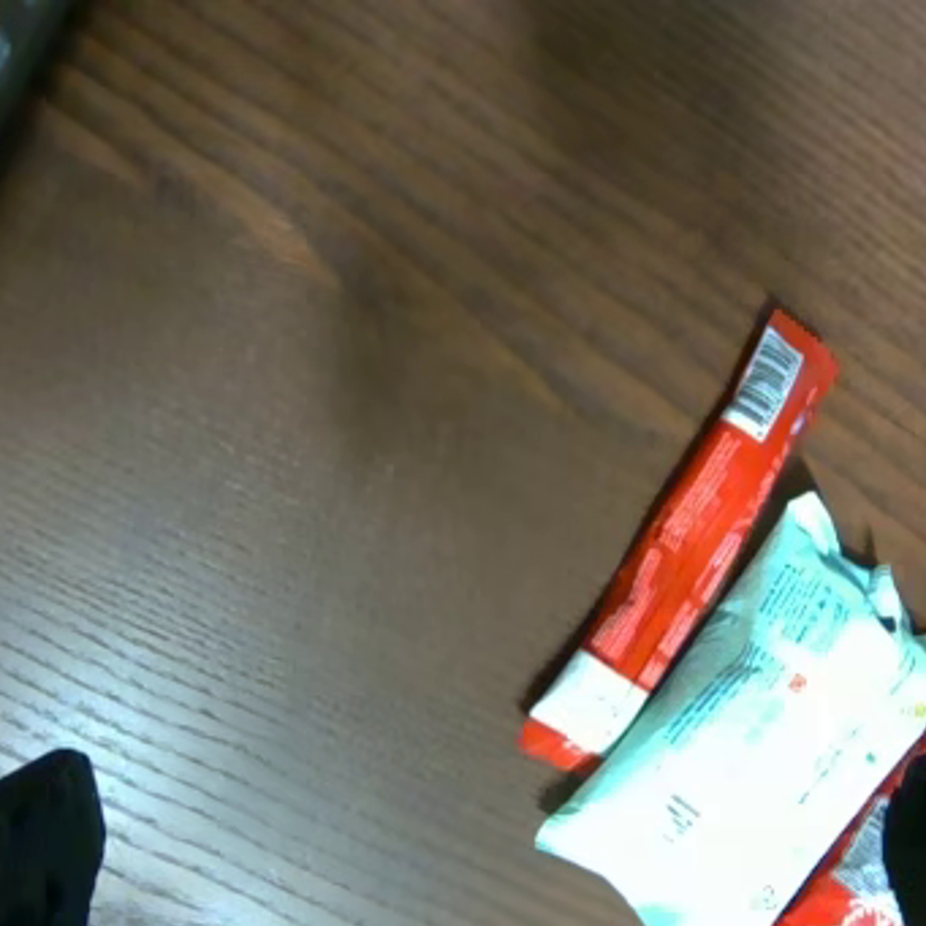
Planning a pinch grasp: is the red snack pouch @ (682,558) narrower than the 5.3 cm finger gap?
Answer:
Yes
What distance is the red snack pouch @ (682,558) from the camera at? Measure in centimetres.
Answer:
26.8
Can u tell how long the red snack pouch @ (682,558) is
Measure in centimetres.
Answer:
15.4
